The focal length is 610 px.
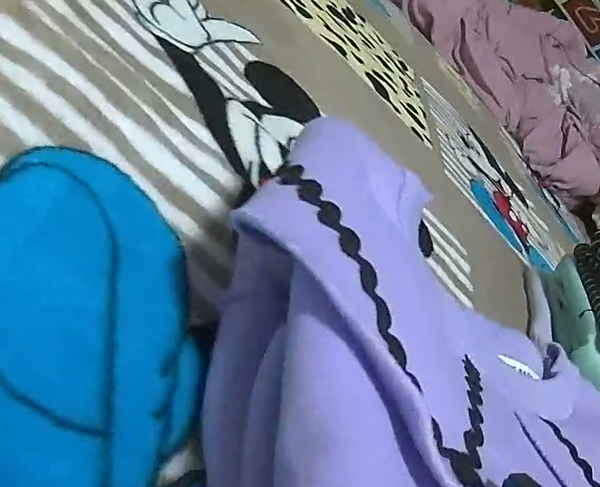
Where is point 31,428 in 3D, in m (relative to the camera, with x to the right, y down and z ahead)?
(-0.062, 0.039, 0.123)

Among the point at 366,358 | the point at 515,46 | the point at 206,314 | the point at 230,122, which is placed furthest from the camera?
the point at 515,46

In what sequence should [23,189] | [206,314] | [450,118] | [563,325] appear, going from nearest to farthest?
[23,189], [206,314], [563,325], [450,118]

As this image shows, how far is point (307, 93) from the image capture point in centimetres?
41.7

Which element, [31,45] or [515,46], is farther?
[515,46]

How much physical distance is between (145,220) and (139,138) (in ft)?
0.147

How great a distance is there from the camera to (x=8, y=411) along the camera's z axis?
121 millimetres

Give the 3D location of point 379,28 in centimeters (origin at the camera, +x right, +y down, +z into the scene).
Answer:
(11.0, -32.2, 85.5)

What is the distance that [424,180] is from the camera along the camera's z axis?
19.79 inches

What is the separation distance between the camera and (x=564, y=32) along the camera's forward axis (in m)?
1.447

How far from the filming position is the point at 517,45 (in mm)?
1356

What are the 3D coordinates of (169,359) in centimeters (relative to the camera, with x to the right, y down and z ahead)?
(-3.8, 3.2, 17.1)

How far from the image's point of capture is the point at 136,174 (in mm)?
215

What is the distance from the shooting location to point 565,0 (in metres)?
1.465

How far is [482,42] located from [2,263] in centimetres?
129.9

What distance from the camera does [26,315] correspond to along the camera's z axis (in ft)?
0.465

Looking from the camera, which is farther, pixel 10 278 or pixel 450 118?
pixel 450 118

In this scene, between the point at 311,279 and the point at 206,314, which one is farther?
the point at 206,314

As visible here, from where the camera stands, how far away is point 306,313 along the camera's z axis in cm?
14.4

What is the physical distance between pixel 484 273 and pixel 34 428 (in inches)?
15.81

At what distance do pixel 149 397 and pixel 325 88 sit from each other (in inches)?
13.49

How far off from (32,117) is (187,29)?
6.69 inches

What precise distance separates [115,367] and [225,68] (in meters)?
0.230
